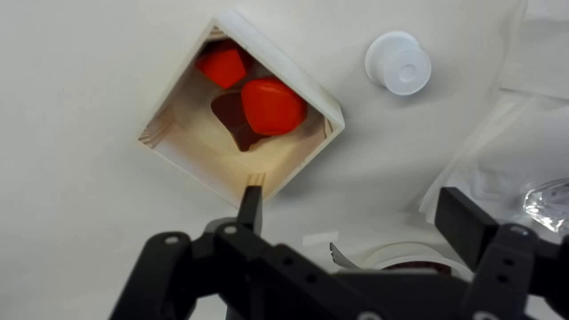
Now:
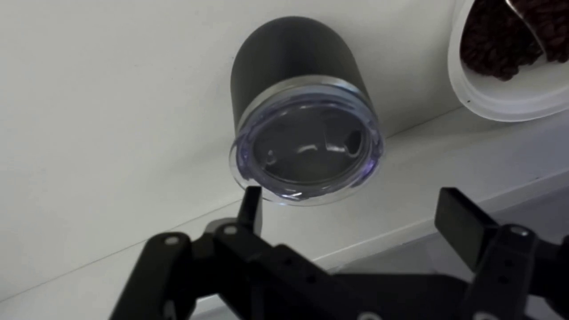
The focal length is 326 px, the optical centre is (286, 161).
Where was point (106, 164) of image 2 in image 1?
hidden
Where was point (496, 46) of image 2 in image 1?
hidden
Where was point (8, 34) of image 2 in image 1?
[110, 224]
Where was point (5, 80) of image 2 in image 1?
[96, 240]
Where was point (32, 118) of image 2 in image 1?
[100, 259]
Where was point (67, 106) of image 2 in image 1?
[124, 259]
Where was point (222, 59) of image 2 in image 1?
hidden
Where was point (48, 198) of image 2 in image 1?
[85, 299]
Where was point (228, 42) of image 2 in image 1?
hidden
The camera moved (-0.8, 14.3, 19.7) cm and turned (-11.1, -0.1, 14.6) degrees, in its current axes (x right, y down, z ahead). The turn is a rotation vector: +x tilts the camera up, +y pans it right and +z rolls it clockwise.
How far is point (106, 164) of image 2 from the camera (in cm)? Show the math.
Match in image 1: hidden, so can't triangulate
Estimated depth ≈ 31.4 cm
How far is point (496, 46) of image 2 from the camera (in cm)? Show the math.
Match in image 1: hidden, so can't triangulate
Estimated depth ≈ 26.0 cm
